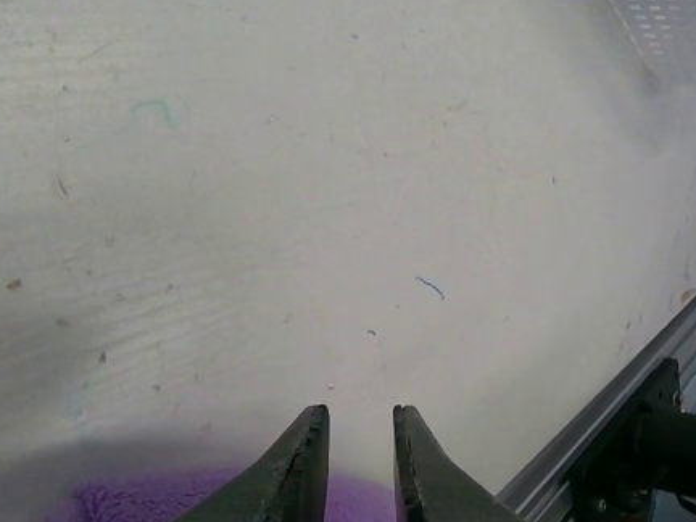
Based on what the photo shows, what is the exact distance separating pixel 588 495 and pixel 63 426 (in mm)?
352

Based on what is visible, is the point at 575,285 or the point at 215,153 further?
the point at 575,285

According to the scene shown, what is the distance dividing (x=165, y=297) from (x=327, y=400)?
3.28 inches

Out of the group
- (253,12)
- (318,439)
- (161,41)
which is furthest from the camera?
(253,12)

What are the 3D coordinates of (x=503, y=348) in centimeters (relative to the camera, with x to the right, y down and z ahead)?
(8.8, 5.0, 34.7)

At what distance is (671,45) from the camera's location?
43.4cm

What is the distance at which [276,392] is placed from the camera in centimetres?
23.4

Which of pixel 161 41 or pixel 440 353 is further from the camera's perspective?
pixel 440 353

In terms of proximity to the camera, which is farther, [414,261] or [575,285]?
[575,285]

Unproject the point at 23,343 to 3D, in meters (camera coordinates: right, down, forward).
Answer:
(-0.087, 0.023, 0.174)

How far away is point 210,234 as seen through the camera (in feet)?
0.70

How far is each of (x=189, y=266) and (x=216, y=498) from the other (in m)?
0.13

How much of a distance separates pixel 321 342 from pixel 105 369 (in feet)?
0.28

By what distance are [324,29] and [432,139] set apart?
0.08 meters

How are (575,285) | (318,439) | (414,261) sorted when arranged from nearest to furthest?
(318,439), (414,261), (575,285)

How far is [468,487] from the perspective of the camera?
0.09 m

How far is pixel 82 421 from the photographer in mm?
185

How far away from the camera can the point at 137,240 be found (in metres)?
0.20

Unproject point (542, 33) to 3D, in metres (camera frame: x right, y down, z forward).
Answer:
(0.113, -0.132, 0.367)

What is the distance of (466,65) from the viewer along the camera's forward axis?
1.032 ft

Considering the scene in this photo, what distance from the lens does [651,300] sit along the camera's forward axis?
1.694ft

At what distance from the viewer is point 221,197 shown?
217mm

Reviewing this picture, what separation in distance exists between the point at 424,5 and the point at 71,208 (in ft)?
0.61
